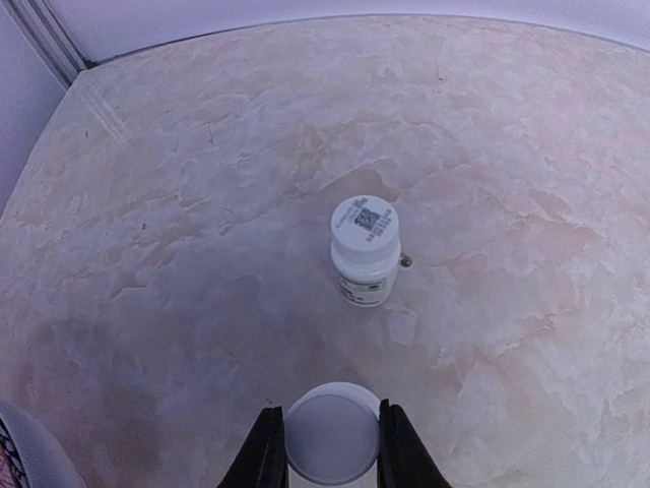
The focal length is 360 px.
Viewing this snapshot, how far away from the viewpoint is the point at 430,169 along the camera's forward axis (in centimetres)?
19.8

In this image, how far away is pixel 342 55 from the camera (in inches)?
10.00

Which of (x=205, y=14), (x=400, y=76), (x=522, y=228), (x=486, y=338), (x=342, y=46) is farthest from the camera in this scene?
(x=205, y=14)

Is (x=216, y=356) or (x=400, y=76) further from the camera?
(x=400, y=76)

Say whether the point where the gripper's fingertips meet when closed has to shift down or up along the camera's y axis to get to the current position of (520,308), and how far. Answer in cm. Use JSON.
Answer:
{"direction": "up", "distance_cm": 1.9}

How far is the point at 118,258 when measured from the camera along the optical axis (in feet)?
0.66

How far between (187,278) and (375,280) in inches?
4.20

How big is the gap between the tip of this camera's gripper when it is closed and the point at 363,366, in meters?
0.07

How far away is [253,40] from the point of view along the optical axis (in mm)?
282

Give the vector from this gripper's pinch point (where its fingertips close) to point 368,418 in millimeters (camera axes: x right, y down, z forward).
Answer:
(10, -5, -8)

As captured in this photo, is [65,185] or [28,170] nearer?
[65,185]

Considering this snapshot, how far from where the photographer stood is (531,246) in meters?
0.17

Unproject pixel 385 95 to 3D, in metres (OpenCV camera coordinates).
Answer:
(0.040, -0.102, 0.228)

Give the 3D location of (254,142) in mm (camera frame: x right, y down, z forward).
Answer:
(-47, -66, 224)

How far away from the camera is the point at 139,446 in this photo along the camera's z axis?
0.15 meters

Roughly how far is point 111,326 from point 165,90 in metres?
0.20

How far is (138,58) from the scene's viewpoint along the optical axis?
30.4 cm

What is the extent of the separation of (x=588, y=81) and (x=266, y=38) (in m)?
0.28

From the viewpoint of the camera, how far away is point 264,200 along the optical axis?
8.00 inches

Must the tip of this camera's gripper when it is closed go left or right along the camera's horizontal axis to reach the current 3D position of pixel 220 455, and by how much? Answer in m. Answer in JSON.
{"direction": "left", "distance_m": 0.051}

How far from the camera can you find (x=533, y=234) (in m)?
0.17

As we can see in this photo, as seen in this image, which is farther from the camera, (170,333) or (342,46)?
(342,46)

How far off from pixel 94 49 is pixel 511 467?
560 millimetres

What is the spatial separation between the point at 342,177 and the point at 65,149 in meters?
0.26

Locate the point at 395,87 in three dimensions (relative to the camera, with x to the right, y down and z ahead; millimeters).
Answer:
(48, -108, 230)

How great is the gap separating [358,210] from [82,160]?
0.25 m

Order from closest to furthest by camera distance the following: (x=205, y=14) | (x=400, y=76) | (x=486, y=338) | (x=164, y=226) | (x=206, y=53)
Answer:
(x=486, y=338), (x=164, y=226), (x=400, y=76), (x=206, y=53), (x=205, y=14)
